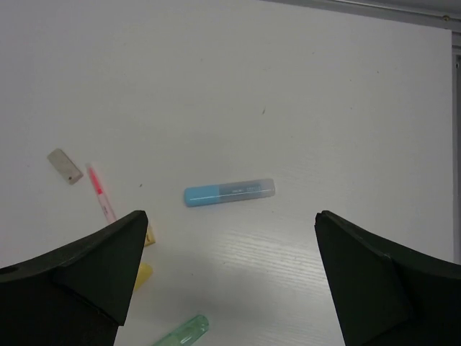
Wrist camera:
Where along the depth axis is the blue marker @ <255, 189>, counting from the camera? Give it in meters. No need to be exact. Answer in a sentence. The z-distance from the camera to the blue marker @ <255, 189> is 0.37 meters.
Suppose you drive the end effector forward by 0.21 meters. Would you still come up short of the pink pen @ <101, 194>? no
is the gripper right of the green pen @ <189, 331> yes
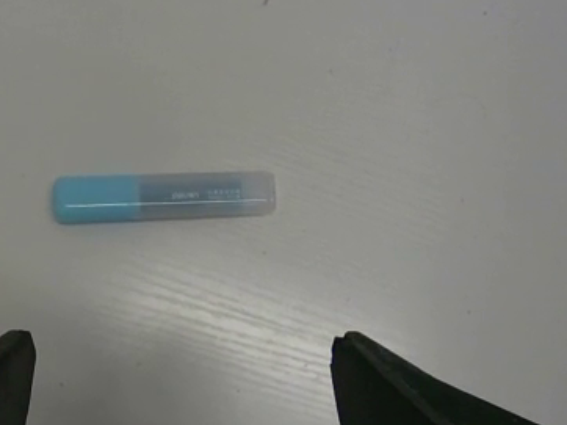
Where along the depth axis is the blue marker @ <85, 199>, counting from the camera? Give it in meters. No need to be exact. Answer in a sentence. The z-distance from the camera to the blue marker @ <85, 199> is 0.32 meters.
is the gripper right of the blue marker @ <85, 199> yes
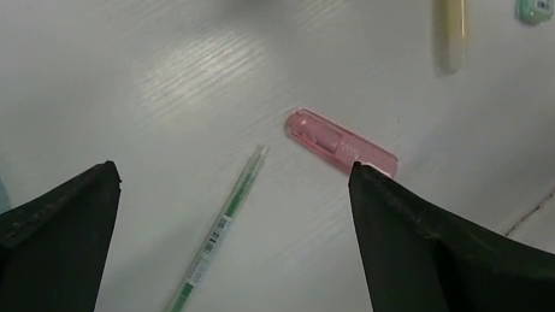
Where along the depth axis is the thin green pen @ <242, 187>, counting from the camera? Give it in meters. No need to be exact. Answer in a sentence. The z-distance from the camera to the thin green pen @ <242, 187> is 0.32 meters.
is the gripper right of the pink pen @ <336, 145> no
